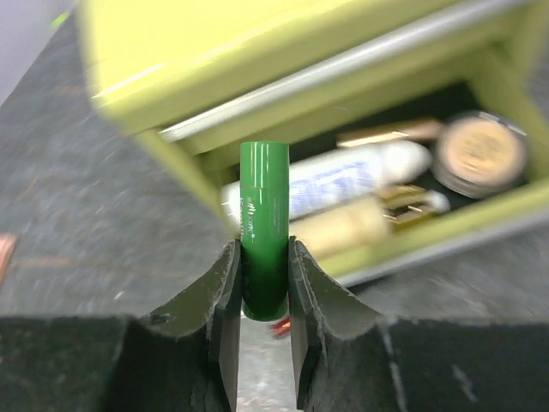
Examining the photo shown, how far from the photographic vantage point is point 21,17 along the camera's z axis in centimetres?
62.0

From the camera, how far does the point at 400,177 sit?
281mm

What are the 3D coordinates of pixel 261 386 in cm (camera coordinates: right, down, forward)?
(-1.0, 14.1, 28.8)

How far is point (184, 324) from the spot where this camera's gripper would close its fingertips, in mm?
82

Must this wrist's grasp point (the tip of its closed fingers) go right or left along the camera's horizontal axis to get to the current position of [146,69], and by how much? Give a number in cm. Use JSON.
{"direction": "left", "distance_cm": 6.7}

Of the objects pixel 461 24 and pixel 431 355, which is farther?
pixel 461 24

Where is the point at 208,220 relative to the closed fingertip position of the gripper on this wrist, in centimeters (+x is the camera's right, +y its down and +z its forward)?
(-6.2, -0.3, 21.6)

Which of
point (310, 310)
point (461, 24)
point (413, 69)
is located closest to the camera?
point (310, 310)

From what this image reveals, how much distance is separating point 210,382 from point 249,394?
0.25 meters

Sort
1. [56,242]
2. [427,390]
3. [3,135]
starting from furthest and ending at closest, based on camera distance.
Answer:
[3,135]
[56,242]
[427,390]

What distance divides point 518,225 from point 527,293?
64 millimetres

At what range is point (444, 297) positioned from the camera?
279 millimetres

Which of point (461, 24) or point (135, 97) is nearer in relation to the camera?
point (135, 97)

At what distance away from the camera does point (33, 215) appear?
436 mm

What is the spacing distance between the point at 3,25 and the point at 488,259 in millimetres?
766

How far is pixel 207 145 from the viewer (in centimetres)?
28.5

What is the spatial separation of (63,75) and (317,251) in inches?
19.40

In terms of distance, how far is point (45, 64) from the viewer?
564mm

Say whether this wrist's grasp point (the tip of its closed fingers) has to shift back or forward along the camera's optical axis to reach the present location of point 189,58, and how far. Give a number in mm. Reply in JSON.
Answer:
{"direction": "forward", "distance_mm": 48}

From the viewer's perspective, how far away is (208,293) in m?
0.09

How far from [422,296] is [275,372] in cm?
12.8

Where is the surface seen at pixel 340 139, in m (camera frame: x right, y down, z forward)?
(0.055, -0.056, 0.314)

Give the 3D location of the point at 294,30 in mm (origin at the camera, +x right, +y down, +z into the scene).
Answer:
(11, -92, 194)

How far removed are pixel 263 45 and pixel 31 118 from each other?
467 millimetres

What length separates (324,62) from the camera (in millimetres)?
224

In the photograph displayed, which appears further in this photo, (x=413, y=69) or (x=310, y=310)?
(x=413, y=69)

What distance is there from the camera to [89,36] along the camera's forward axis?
22.0 centimetres
